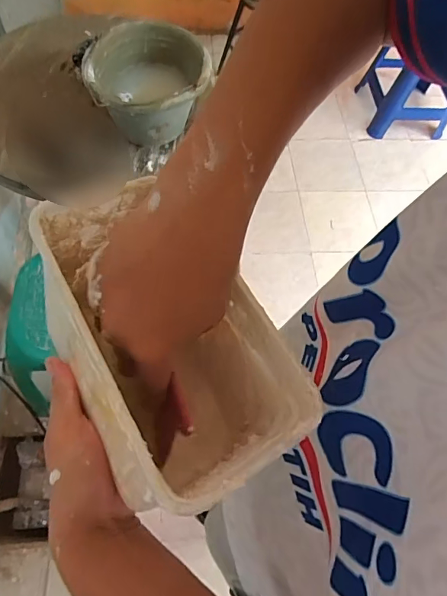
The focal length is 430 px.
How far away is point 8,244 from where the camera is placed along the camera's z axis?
1383 millimetres

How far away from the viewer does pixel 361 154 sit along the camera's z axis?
205.3 cm

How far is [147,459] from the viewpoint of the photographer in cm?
21.5

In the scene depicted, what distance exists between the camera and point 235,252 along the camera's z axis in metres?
0.229

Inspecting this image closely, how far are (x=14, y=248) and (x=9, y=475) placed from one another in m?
0.700

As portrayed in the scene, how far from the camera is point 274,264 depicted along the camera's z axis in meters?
1.729

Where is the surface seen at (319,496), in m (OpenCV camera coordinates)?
(0.066, 0.135, 0.325)

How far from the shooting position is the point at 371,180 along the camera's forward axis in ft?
6.295

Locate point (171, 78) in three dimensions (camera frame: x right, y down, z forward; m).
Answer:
(-0.119, -0.503, 0.916)

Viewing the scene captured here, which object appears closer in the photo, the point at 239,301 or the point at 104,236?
the point at 239,301

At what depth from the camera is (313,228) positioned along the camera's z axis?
5.880 feet

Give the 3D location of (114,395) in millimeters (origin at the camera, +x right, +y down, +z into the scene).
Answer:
(-55, 48, 222)

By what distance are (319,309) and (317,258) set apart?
1462 millimetres

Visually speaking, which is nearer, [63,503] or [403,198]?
[63,503]

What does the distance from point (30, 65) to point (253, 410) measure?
1211mm

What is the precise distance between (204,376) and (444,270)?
0.190 metres

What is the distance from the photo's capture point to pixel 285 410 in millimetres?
281

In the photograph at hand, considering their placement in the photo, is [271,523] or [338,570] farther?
[271,523]

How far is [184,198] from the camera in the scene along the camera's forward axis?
0.221 meters

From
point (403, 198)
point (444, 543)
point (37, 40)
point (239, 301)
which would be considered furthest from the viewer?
point (403, 198)

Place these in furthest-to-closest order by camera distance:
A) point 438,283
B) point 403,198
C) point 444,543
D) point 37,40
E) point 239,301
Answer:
1. point 403,198
2. point 37,40
3. point 239,301
4. point 438,283
5. point 444,543

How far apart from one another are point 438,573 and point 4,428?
1416 mm

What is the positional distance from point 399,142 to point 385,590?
7.144 feet
